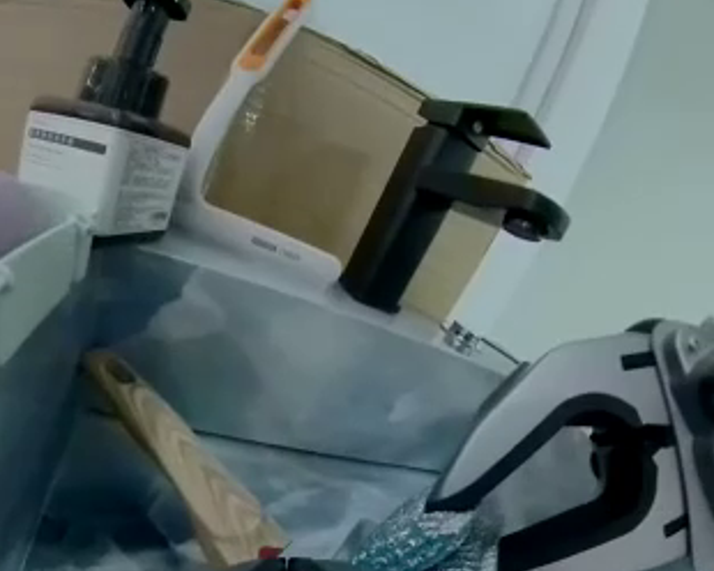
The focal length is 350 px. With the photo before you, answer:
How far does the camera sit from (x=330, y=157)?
34.2cm

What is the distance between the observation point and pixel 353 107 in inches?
13.25

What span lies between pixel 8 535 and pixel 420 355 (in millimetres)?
282

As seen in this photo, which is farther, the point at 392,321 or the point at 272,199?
the point at 272,199

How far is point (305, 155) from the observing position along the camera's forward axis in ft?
1.092

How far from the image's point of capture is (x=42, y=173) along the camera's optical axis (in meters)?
0.133

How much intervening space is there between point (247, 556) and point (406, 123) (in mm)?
383

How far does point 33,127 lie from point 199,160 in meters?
0.109

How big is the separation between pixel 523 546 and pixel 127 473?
224mm

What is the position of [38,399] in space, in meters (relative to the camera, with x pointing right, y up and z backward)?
(-0.132, -0.040, -0.102)

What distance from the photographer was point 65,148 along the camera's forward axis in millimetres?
132

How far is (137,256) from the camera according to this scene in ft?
0.586

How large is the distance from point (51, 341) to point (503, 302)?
19.39 inches

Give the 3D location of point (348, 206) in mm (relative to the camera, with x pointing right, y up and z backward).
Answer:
(-7, 80, -362)

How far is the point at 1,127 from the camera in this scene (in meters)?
0.221

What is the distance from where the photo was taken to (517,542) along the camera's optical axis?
0.121 meters

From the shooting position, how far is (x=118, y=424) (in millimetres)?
197

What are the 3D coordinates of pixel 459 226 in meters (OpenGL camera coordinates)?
(0.115, 0.068, -0.412)

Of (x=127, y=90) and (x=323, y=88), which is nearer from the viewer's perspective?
(x=127, y=90)

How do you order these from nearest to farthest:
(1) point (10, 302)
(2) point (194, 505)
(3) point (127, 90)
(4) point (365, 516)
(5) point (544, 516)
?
(1) point (10, 302), (2) point (194, 505), (3) point (127, 90), (4) point (365, 516), (5) point (544, 516)

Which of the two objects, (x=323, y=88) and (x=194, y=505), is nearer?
(x=194, y=505)

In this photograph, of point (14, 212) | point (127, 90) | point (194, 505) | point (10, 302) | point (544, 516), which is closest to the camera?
point (10, 302)

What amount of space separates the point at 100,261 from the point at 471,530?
0.739ft
